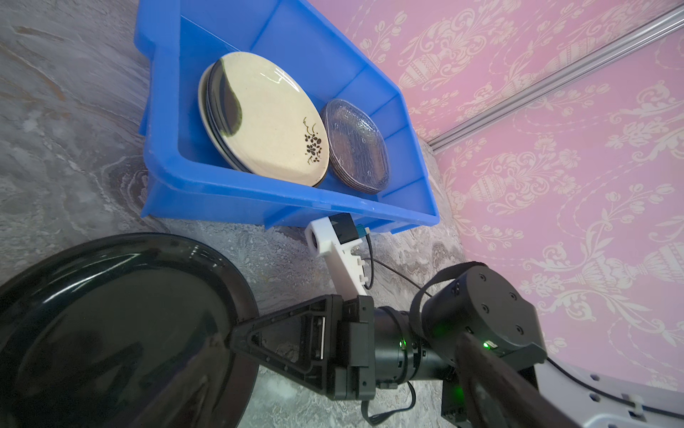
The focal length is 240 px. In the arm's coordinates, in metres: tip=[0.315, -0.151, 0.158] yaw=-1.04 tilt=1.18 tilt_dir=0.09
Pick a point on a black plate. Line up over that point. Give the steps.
Black plate: pixel (119, 317)
Going straight down, the gripper lands at: (202, 351)
Offset right in the image ≈ -0.058 m
Offset up in the image ≈ 0.018 m
Image right, in the arm's axes = (cos(yaw), sin(yaw)) = (cos(-1.04), sin(-1.04)) = (0.506, -0.862)
Image up, in the arm's axes = (-sin(yaw), cos(yaw)) = (0.862, 0.506)
Move = offset right * image right + offset up * image up = -0.058 * (0.506, -0.862) + 0.018 * (0.862, 0.506) = (-0.014, 0.059) m
Target = tip + move = (0.315, -0.151) + (-0.014, 0.059) = (0.301, -0.092) m
Distance to move = sqrt((-0.014)^2 + 0.059^2) = 0.061 m
Lined up to begin with (within 0.02 m)? 0.061 >= 0.02, so no
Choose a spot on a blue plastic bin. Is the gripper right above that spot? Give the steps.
Blue plastic bin: pixel (176, 159)
Going straight down, the gripper lands at: (202, 351)
Offset right in the image ≈ -0.067 m
Offset up in the image ≈ 0.077 m
Image right, in the arm's axes = (cos(yaw), sin(yaw)) = (cos(-1.04), sin(-1.04)) = (0.506, -0.862)
Image up, in the arm's axes = (-sin(yaw), cos(yaw)) = (0.862, 0.506)
Move = offset right * image right + offset up * image up = -0.067 * (0.506, -0.862) + 0.077 * (0.862, 0.506) = (0.032, 0.097) m
Target = tip + move = (0.315, -0.151) + (0.032, 0.097) = (0.347, -0.054) m
Distance to move = sqrt(0.032^2 + 0.097^2) = 0.102 m
Lined up (within 0.02 m)? 0.102 >= 0.02, so no
